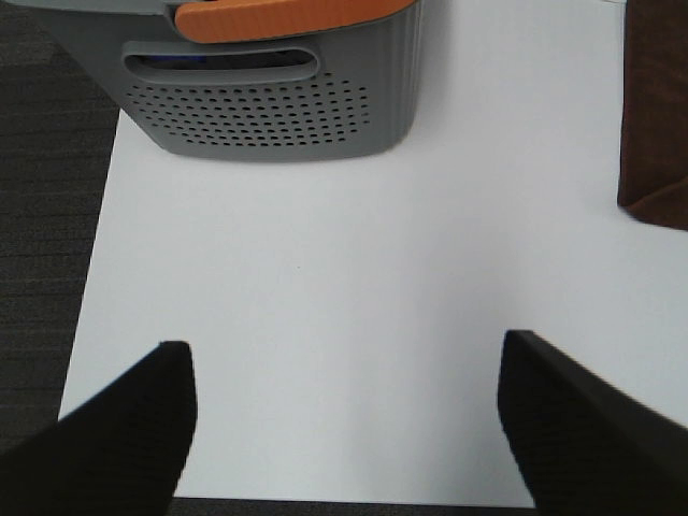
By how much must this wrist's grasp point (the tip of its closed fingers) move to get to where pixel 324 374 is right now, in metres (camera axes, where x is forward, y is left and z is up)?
(0.266, 0.013, -0.070)

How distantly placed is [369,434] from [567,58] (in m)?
0.35

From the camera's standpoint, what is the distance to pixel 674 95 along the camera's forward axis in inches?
17.21

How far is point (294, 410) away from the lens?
1.245 feet

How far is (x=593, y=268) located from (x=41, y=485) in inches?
15.63

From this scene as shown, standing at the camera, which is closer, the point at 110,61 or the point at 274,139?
the point at 110,61

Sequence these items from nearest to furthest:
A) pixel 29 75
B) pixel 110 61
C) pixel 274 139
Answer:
pixel 110 61 < pixel 274 139 < pixel 29 75

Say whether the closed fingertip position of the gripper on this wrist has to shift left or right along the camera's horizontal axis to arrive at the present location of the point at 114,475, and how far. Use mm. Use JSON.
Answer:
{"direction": "left", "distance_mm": 34}

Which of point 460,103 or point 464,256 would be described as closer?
point 464,256

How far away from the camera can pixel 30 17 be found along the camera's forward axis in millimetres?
295

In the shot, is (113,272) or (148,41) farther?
(113,272)

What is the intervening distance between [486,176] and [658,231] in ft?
0.43

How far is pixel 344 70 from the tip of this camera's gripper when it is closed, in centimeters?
25.0

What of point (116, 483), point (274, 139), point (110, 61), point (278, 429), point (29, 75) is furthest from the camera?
point (29, 75)

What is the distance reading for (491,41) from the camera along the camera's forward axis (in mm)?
479

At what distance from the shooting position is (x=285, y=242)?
429 mm

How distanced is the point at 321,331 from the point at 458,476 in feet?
0.44

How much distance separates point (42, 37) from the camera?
1462mm

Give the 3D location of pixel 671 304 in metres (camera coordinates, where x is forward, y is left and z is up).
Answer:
(0.379, -0.233, -0.050)

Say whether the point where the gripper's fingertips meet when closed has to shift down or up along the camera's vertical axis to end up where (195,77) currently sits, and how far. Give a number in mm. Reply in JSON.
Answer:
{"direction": "up", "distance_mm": 130}

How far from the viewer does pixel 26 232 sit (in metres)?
1.25

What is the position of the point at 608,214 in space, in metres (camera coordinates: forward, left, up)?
(0.408, -0.204, 0.015)

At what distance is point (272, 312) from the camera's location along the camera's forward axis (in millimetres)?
408

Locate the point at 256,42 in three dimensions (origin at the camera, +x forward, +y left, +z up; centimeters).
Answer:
(29.9, 4.8, 10.8)

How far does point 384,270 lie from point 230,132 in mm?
158

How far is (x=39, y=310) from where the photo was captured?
1.17 m

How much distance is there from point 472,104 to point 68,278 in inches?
41.19
